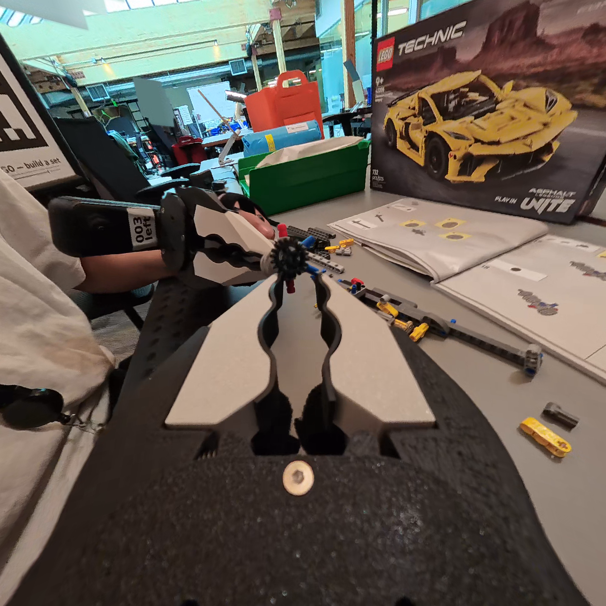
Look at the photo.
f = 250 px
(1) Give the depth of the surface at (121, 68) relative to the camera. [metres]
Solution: 4.922 m.
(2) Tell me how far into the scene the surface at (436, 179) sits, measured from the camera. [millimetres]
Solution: 476 mm.
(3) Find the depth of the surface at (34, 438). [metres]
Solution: 0.191 m.
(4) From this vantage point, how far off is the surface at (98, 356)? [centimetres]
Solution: 27.3 cm.
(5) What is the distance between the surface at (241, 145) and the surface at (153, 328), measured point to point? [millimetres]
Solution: 2838 mm.
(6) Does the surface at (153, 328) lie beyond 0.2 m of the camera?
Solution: Yes.
